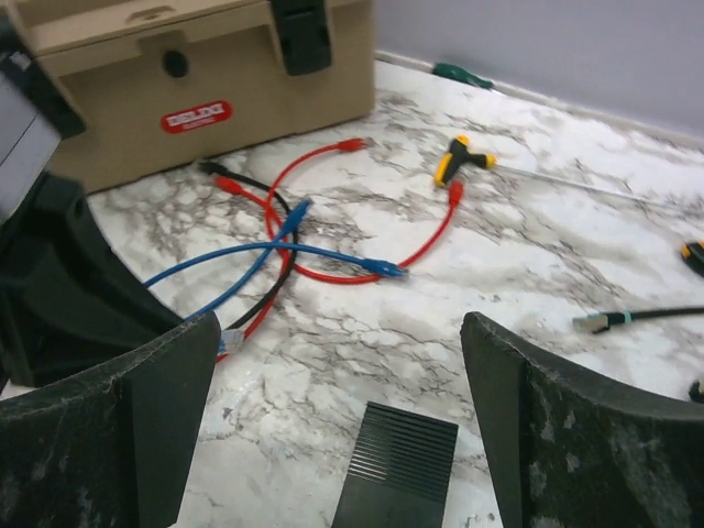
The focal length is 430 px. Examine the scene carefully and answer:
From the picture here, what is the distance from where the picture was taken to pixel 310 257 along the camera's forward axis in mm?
427

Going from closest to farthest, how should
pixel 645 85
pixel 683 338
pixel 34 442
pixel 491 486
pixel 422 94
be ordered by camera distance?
1. pixel 34 442
2. pixel 491 486
3. pixel 683 338
4. pixel 645 85
5. pixel 422 94

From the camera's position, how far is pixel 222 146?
51.9 centimetres

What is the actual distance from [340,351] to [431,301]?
0.092 metres

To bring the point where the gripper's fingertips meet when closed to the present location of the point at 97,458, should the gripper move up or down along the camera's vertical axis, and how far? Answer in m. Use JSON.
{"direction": "down", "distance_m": 0.017}

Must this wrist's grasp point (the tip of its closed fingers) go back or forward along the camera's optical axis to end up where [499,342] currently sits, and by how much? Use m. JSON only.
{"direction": "back", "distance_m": 0.038}

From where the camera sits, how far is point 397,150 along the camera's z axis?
0.510 metres

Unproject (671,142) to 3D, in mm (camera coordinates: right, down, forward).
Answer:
(349, -138, 470)

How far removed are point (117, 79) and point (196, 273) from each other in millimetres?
202

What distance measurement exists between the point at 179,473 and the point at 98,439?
4.3 centimetres

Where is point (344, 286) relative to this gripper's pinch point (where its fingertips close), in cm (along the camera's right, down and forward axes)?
(-0.4, -0.1, 25.3)

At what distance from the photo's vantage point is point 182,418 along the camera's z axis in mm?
119

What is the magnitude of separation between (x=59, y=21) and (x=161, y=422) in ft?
1.376

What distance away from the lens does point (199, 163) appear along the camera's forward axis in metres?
0.520

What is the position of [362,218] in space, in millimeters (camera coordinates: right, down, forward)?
(7, -51, 451)

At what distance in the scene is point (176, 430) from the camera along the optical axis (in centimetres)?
11.5

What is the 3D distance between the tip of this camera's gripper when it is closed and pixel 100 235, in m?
0.128

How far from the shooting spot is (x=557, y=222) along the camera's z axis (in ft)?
1.379

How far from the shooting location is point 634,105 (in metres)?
0.496

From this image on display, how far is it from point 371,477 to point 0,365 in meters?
0.213

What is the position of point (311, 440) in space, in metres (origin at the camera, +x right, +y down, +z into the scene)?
(-0.033, 0.131, 0.324)

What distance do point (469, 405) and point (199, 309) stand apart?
25.0cm

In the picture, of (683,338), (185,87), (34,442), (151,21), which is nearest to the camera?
(34,442)

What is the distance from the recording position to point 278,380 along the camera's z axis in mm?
355

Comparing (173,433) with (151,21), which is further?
(151,21)

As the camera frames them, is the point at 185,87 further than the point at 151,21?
Yes

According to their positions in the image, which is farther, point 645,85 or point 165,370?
point 645,85
